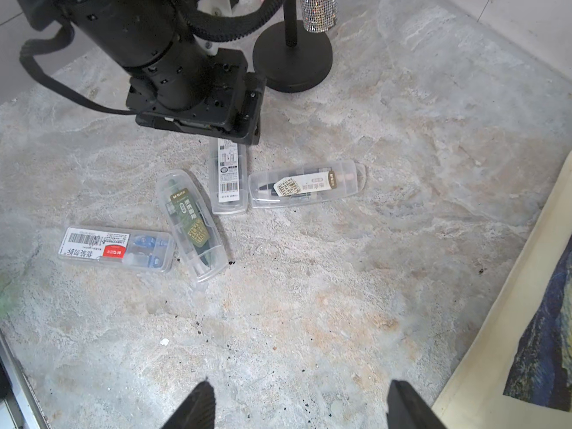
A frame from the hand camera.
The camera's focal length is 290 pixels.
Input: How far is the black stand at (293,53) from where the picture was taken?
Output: 0.42m
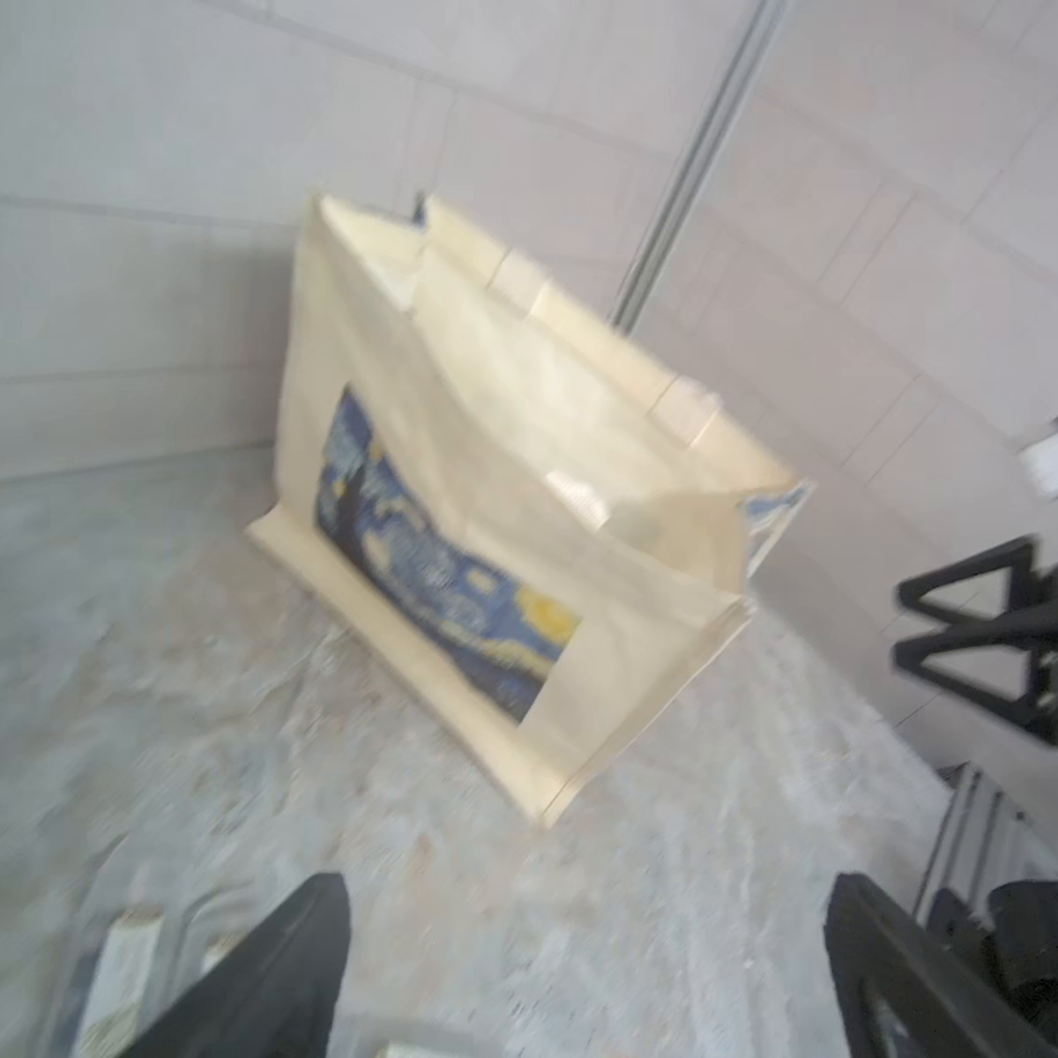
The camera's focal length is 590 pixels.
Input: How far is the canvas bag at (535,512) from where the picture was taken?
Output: 0.31m
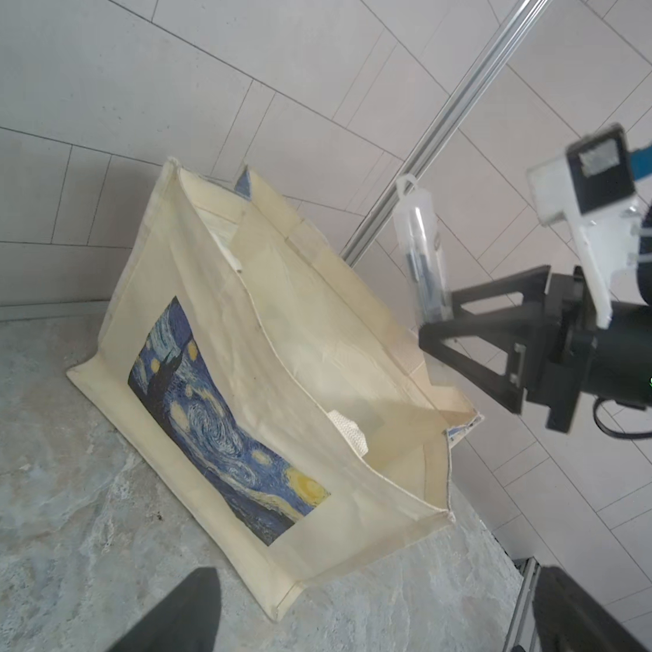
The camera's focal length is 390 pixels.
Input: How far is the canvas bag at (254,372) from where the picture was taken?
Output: 0.30m
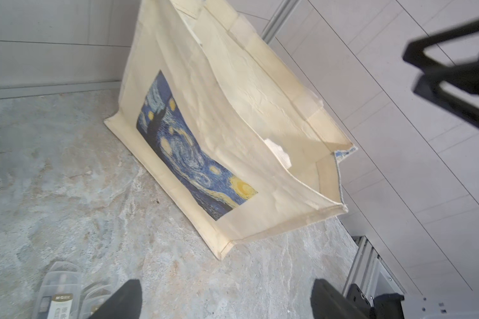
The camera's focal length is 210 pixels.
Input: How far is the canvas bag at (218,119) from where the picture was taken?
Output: 0.25m
